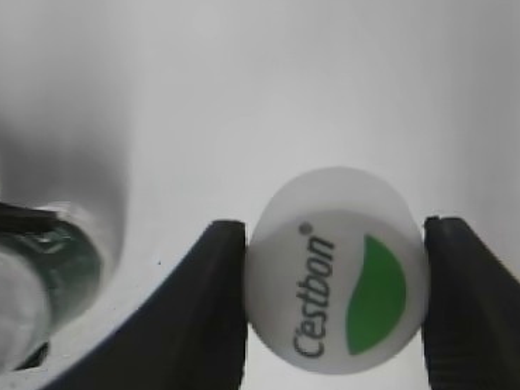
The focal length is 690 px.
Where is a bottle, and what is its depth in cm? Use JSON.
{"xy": [336, 263], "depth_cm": 10.4}
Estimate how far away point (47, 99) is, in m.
0.337
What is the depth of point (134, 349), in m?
0.079
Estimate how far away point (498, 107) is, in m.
0.333
